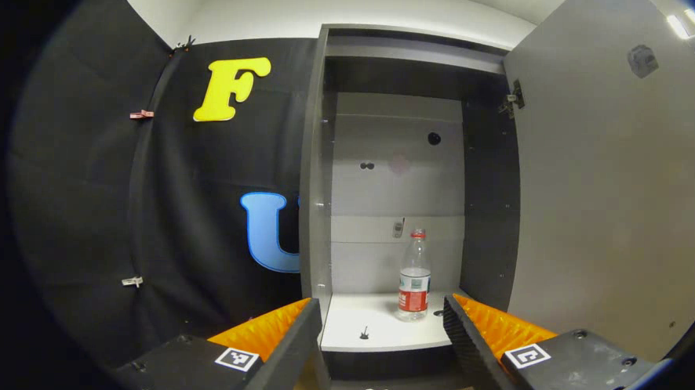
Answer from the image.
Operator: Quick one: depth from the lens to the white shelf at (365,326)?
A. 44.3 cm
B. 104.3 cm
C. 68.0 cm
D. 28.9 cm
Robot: A. 44.3 cm
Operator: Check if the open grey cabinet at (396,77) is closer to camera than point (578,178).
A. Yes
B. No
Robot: B. No
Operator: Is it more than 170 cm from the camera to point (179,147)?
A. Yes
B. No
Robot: B. No
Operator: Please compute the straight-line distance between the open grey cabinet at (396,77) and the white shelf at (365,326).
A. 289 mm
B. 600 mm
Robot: B. 600 mm
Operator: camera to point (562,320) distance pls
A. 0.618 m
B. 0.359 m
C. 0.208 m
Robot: C. 0.208 m
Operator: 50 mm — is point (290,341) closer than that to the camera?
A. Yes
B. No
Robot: B. No
